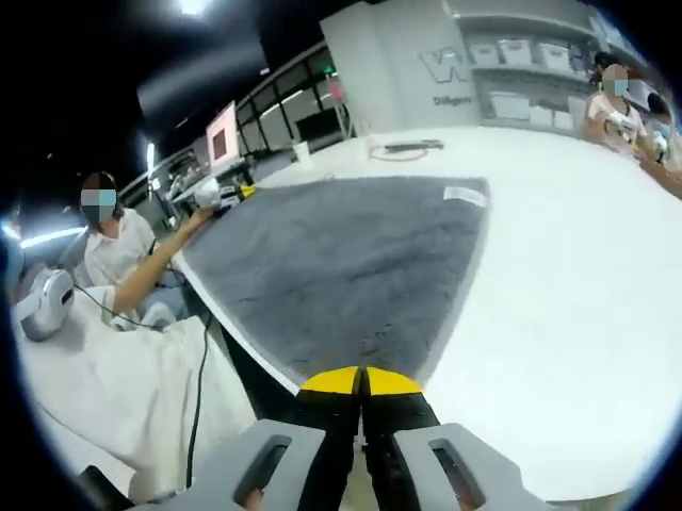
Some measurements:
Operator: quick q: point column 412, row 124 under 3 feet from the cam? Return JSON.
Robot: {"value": false}
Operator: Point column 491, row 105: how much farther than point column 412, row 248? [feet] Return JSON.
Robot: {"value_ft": 4.0}
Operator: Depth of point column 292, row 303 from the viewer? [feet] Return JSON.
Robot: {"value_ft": 0.6}
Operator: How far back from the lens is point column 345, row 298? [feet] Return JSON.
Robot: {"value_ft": 0.6}
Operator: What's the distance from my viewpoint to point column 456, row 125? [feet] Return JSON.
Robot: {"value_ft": 6.2}
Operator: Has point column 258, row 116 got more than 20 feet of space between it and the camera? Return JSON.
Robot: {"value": false}
